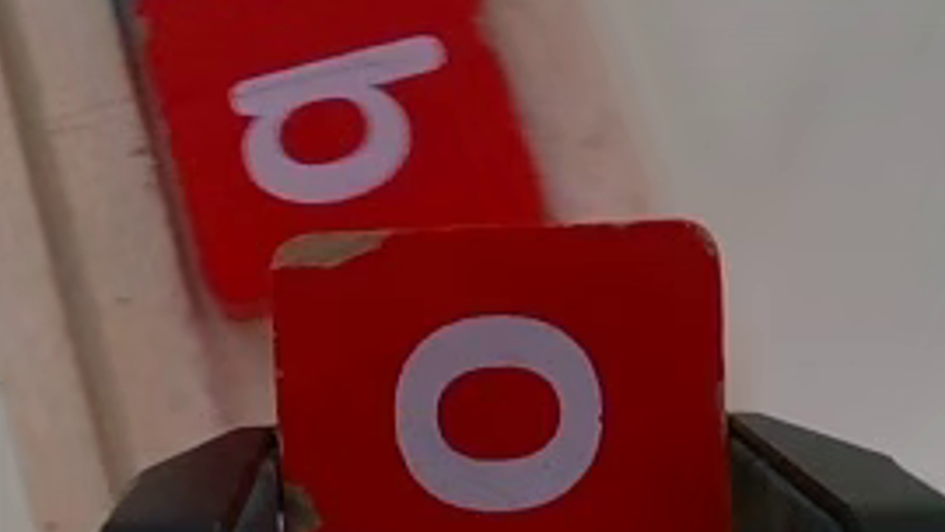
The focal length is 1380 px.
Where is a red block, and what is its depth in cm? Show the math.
Pixel: (502, 397)
Edges: (284, 462), (721, 440)
Span in the image = sqrt((721 - 284)**2 + (462 - 440)**2) = 438 px
True span ~ 3.1 cm
Distance from the camera = focal length * true span / span in the image = 1380 * 3.1 / 438 = 9.8 cm
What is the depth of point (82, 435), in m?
0.121
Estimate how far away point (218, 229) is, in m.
0.120
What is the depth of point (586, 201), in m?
0.129
